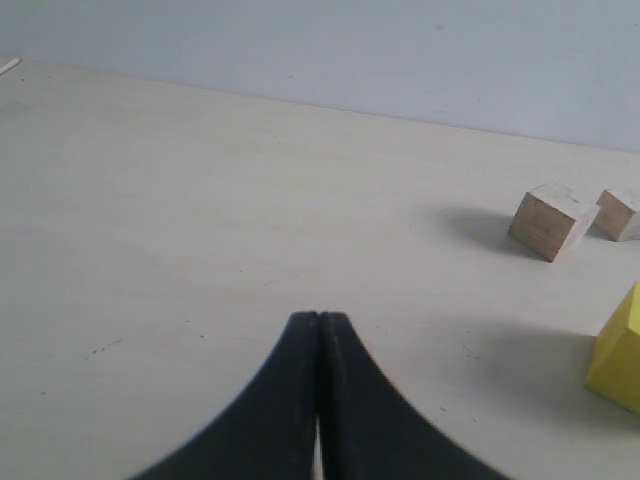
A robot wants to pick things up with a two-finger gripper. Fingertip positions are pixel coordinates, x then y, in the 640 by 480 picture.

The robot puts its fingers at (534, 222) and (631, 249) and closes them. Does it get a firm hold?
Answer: No

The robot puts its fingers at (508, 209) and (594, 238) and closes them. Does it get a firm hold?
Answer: Yes

